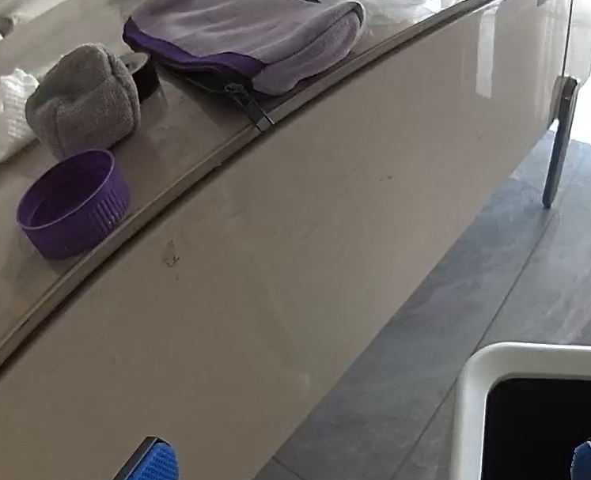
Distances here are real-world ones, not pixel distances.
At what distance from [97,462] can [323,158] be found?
189mm

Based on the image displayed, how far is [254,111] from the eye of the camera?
0.678 feet

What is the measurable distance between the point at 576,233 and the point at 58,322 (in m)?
0.697

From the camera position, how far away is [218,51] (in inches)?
9.72

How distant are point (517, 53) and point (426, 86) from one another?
0.521 ft

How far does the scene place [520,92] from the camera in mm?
431

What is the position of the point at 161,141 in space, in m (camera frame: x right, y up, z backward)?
(-0.061, 0.045, -0.212)

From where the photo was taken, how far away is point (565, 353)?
0.737 feet

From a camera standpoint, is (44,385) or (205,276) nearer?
(44,385)

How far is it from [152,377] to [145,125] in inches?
4.75

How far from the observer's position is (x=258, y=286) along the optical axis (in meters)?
0.252

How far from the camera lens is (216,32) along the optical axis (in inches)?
10.74

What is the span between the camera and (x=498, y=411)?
24.7cm

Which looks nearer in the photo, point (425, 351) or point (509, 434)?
point (509, 434)

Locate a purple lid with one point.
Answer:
(74, 202)

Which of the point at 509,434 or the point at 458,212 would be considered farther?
the point at 458,212

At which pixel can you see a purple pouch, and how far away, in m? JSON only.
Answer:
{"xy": [242, 27], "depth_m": 0.270}

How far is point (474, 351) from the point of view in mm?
547

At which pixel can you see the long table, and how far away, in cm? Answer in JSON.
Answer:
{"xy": [225, 224], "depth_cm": 21.7}

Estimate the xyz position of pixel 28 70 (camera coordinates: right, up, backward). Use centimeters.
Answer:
(-25.5, 16.6, -39.2)
